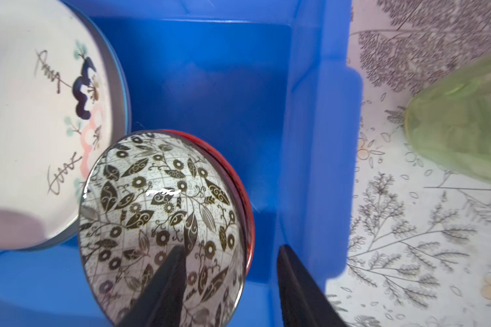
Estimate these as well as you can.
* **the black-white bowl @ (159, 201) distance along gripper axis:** 7.3 cm
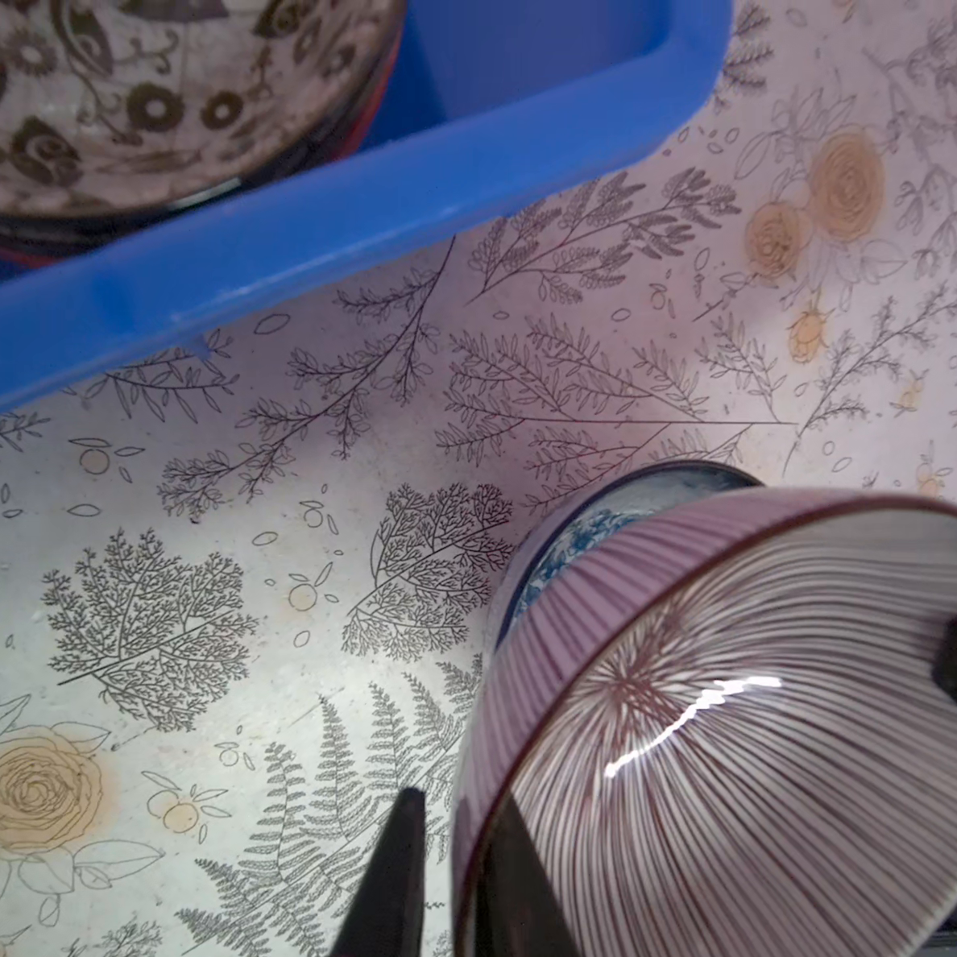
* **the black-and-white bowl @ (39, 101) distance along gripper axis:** 6.3 cm
